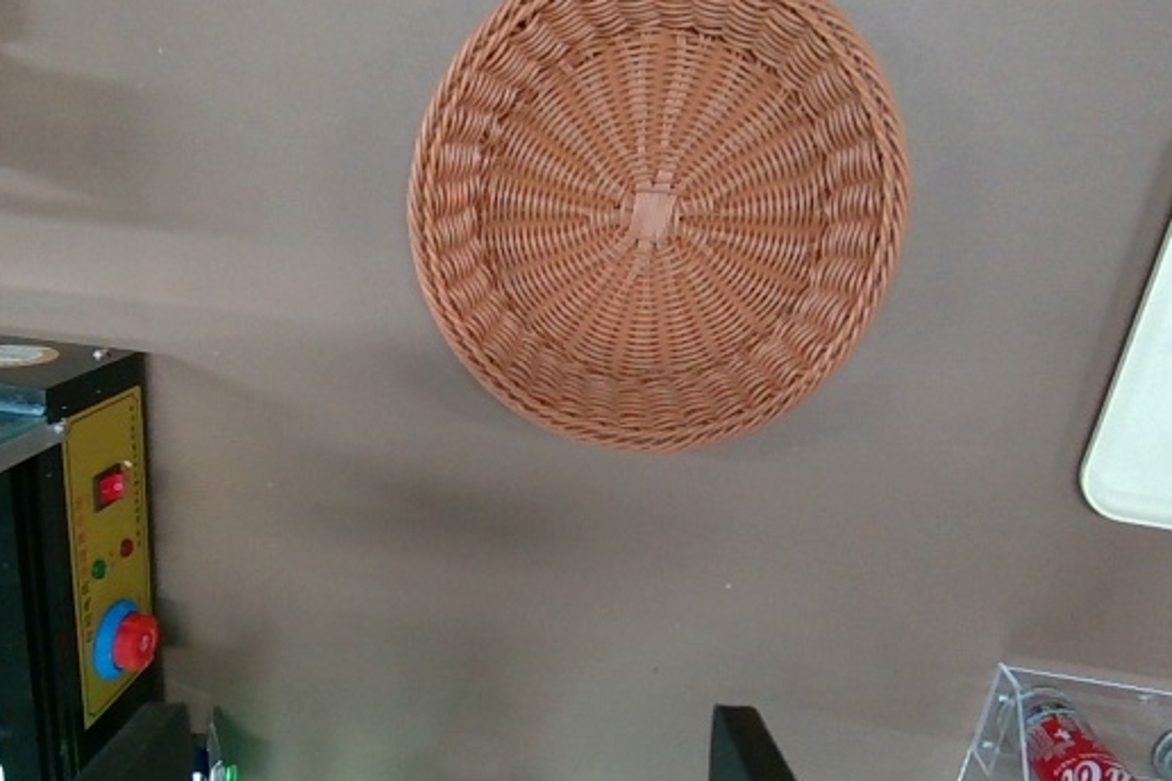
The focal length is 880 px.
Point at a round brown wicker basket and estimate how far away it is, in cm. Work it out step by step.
Position in the image: (657, 203)
Edge pixels: (419, 147), (900, 243)
Span in pixels = sqrt((900 - 419)^2 + (243 - 147)^2) = 490 px
Real span ≈ 28.7 cm
Distance from the camera = focal length * real span / span in pixels = 880 * 28.7 / 490 = 51.5 cm
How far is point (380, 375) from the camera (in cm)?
63.0
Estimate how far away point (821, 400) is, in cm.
59.6
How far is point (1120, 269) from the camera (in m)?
0.55
